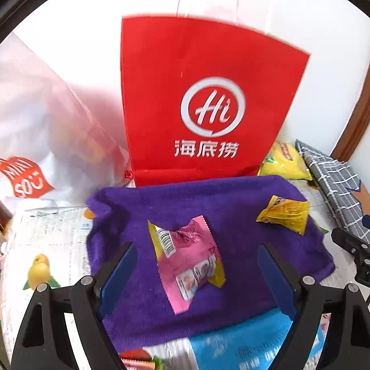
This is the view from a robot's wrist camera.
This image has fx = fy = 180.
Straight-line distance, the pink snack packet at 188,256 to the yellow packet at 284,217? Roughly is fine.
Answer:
~17 centimeters
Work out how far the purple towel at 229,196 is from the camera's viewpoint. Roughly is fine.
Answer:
~30 centimeters
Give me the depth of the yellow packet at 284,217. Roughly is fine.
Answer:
~24 centimeters
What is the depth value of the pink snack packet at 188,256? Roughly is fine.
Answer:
~16 centimeters
